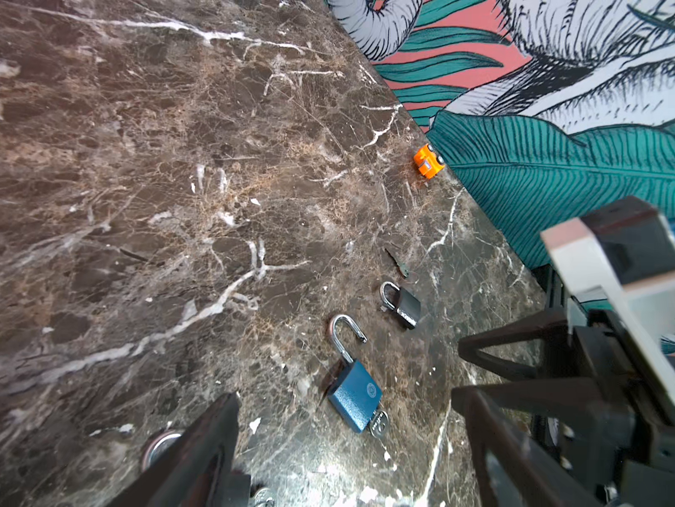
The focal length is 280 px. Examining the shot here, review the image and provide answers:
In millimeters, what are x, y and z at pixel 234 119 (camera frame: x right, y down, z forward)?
(-101, -124, 283)

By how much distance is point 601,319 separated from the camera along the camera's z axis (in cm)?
19.0

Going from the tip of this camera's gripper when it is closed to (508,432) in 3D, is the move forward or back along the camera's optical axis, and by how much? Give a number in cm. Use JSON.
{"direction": "back", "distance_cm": 2.4}

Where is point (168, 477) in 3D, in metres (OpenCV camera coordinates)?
(-0.037, 0.046, 0.065)

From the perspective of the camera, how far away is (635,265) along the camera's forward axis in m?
0.128

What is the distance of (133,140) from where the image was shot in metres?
0.223

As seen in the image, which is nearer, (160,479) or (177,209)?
(160,479)

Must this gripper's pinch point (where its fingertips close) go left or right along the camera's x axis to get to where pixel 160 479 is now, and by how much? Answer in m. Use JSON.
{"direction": "left", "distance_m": 0.041}

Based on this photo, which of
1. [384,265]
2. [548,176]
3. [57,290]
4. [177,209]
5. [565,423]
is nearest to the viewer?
[565,423]

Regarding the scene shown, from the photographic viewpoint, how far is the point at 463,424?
0.285m

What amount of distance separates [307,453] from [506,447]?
17.1 centimetres

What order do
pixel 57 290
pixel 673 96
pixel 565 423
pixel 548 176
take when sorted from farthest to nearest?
pixel 548 176 → pixel 673 96 → pixel 57 290 → pixel 565 423

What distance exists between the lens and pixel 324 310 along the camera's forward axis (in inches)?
9.98

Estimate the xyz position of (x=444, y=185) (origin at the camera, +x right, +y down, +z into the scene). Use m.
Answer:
(0.176, -0.105, 0.457)

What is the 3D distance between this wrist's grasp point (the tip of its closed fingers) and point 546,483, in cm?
5.5

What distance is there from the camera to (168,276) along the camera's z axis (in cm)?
20.1

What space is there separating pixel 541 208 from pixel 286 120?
0.486 meters

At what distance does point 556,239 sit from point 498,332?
9.3 centimetres

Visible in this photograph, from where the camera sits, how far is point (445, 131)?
548mm

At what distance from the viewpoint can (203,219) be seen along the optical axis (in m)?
0.228

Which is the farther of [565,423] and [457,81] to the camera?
[457,81]

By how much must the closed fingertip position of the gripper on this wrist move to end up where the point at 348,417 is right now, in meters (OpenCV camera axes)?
(0.006, 0.067, 0.121)

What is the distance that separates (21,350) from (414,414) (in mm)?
271

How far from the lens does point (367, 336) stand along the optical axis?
26.6 cm

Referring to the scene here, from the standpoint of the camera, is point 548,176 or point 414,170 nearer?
point 414,170

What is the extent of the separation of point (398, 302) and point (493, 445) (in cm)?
21.3

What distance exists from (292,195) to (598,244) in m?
0.235
